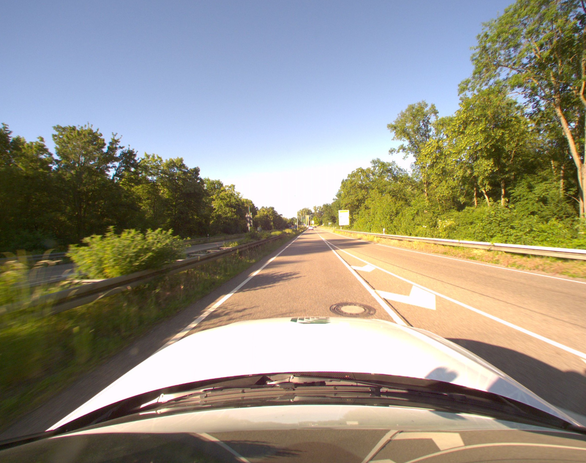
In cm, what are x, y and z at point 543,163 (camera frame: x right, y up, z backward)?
(4017, 1073, -3559)

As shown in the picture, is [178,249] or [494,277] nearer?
[178,249]

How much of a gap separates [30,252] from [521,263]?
29.0 metres

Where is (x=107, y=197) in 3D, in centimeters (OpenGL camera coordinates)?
(-2249, 415, -3030)

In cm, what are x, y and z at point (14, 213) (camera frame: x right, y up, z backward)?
(-2574, 169, -2371)

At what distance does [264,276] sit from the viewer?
773 centimetres

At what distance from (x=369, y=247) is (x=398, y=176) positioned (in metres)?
34.5

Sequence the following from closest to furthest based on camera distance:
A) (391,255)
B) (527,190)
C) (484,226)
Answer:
(391,255) → (484,226) → (527,190)

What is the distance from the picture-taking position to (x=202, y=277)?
267 inches

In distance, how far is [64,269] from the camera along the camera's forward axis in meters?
14.0

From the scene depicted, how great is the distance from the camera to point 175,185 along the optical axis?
37.5m

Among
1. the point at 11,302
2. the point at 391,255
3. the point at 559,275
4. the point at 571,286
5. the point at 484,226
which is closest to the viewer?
the point at 11,302

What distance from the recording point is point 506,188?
98.6 feet

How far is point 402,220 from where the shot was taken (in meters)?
24.8

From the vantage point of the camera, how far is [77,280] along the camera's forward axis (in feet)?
13.6

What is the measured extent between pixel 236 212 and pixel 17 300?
5051 cm

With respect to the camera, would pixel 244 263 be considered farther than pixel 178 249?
Yes

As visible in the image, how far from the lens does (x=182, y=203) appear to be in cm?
3674

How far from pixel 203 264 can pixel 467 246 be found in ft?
39.2

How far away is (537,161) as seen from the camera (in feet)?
122

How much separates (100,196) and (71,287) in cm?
3553

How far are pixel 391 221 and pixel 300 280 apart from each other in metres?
23.0

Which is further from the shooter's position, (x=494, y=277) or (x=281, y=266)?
(x=281, y=266)
